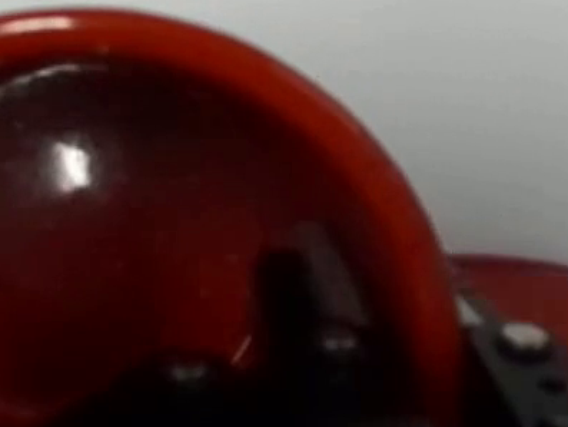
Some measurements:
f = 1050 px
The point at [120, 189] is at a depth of 180 mm.
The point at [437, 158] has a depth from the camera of 290 mm.
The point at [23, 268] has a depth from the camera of 181 mm.
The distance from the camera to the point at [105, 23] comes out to 129 mm.
